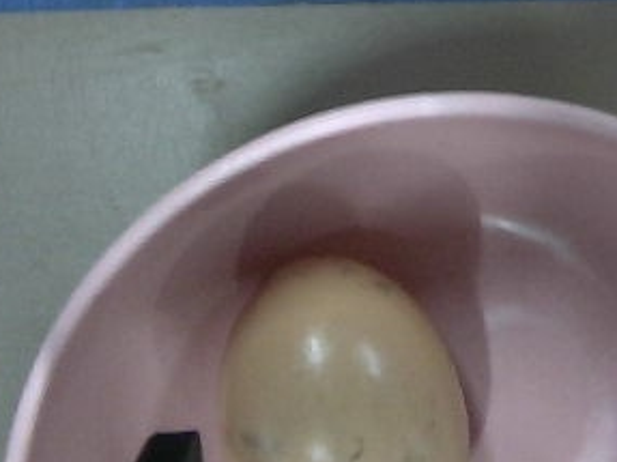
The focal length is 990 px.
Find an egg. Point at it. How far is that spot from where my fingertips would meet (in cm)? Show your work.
Where the fingertips would meet: at (497, 450), depth ≈ 16.0 cm
Egg: at (345, 411), depth ≈ 16.1 cm
Forward = object depth - fingertip depth = 16.1 - 16.0 = 0.1 cm
Right of the fingertips ≈ -2.5 cm
Down from the fingertips ≈ -0.6 cm
Straight-line distance = √(forward² + right² + down²) = √(0.1² + (-2.5)² + (-0.6)²) = 2.6 cm
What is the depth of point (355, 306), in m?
0.166
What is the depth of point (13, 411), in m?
0.201
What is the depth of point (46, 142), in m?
0.194
